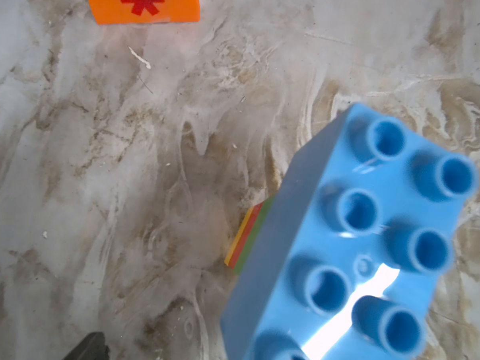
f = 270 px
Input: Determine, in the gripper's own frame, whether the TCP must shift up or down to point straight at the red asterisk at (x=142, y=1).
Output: Move the gripper up.
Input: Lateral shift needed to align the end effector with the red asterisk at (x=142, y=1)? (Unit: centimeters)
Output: Around 4.0 cm to the left.
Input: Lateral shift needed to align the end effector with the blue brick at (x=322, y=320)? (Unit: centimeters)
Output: Around 2.2 cm to the right.
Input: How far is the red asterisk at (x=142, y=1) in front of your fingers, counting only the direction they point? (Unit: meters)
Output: 0.117 m along the approach axis.
